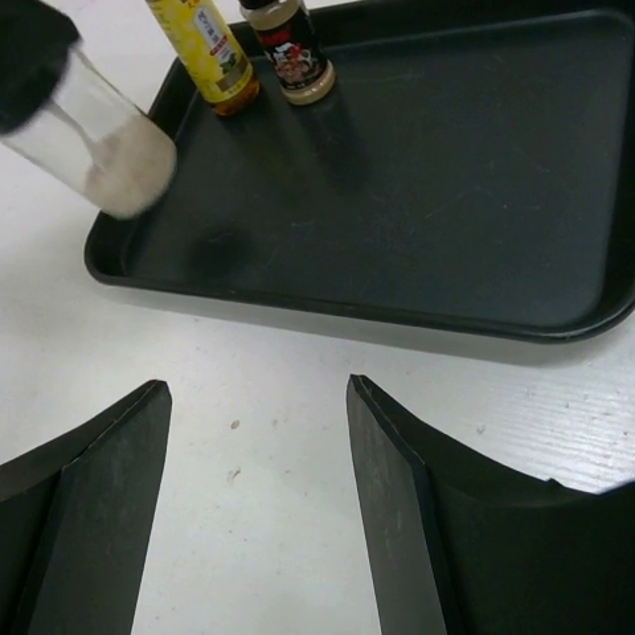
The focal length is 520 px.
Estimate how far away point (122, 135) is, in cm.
29.4
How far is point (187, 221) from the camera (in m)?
0.38
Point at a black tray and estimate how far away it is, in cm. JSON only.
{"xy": [467, 188], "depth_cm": 29.4}
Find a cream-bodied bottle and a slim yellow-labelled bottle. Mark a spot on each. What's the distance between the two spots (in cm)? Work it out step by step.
Cream-bodied bottle: at (282, 25), depth: about 32.3 cm
Slim yellow-labelled bottle: at (212, 56), depth: about 36.2 cm
Difference in the image plane: about 4.8 cm
Depth difference = 36.2 - 32.3 = 3.9 cm
Total distance = sqrt(difference in the image plane^2 + depth difference^2) = sqrt(4.8^2 + 3.9^2) = 6.2 cm
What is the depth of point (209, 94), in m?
0.39
